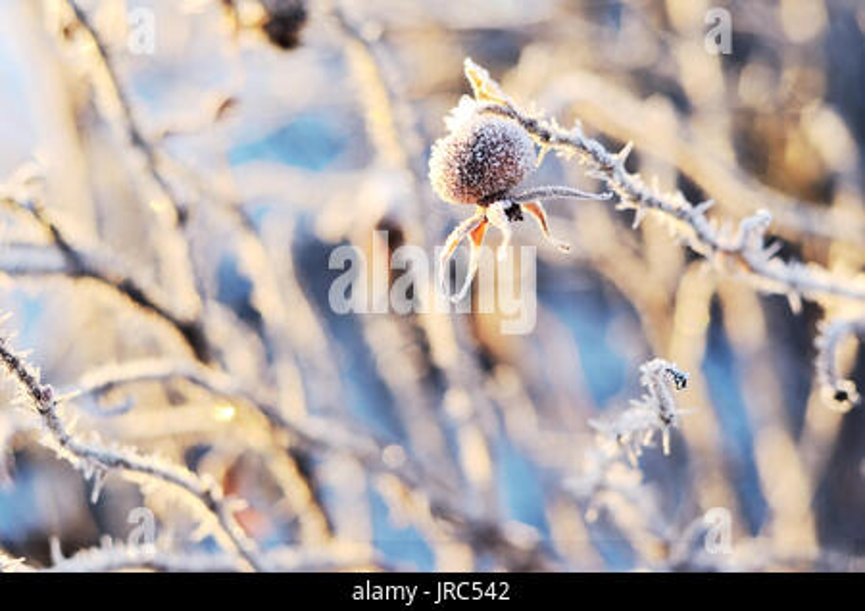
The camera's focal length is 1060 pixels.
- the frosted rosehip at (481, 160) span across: 0.6 in
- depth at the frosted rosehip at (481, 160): 6.2 in
